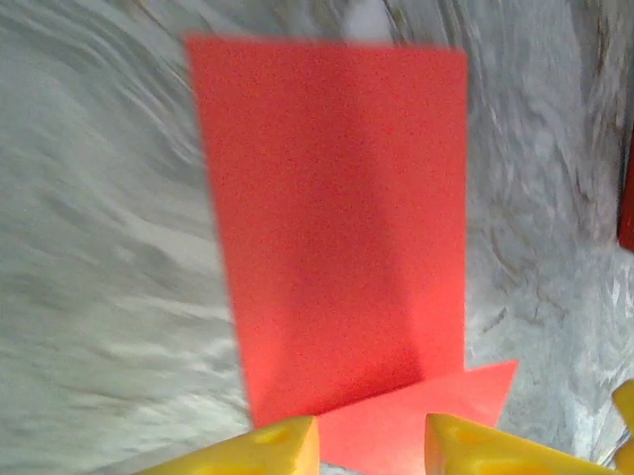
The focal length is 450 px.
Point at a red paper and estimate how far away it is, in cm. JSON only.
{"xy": [336, 141], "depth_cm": 12.3}
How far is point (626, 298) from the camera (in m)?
0.432
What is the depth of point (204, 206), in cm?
9.9
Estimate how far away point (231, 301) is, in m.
0.109
